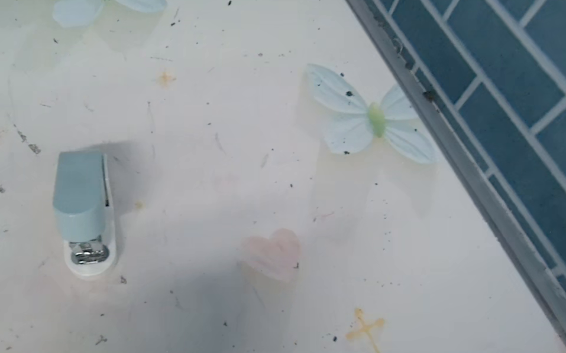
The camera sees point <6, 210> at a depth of 8.3 inches.
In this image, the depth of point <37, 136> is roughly 9.6 inches.
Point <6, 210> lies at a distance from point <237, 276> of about 5.5 inches.
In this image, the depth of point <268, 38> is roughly 14.0 inches.
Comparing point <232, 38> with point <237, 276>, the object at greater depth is point <232, 38>.
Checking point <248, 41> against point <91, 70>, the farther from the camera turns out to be point <248, 41>.
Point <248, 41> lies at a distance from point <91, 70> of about 5.1 inches.
